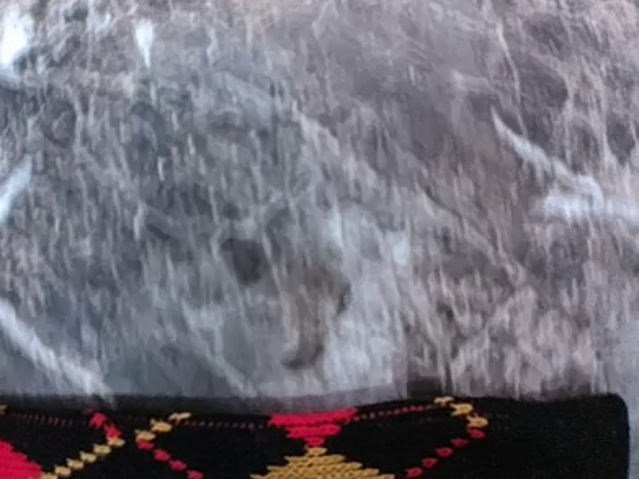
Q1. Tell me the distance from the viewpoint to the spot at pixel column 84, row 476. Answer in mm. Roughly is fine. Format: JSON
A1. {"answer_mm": 89}

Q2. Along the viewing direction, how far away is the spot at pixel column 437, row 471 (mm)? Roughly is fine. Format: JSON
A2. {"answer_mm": 91}

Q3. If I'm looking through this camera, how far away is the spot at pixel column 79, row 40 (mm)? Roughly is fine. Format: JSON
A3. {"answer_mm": 102}

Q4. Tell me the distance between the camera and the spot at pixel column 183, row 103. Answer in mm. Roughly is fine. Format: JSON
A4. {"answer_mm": 101}

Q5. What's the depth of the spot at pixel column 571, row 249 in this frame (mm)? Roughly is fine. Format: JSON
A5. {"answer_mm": 100}

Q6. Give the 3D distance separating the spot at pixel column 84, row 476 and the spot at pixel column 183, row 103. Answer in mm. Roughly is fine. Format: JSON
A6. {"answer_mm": 72}

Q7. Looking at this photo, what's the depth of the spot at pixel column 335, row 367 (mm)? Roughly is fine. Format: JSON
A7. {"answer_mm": 98}

